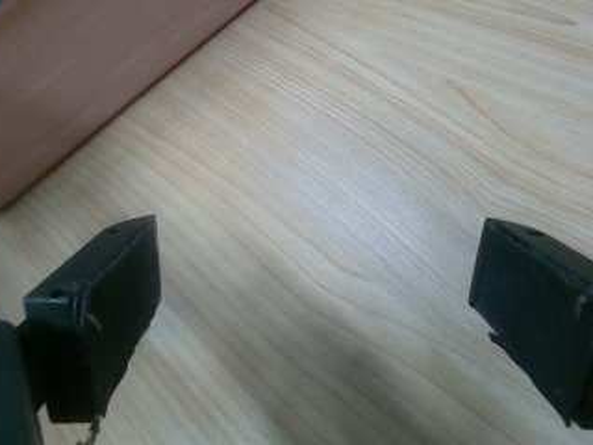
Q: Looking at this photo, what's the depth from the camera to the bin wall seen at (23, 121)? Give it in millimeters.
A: 174 mm
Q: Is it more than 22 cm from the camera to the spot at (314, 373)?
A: No
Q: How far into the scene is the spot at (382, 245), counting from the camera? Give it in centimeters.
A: 15.1 cm
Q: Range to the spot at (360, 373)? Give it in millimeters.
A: 132 mm
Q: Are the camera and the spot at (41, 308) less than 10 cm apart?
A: Yes
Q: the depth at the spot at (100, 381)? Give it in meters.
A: 0.068 m
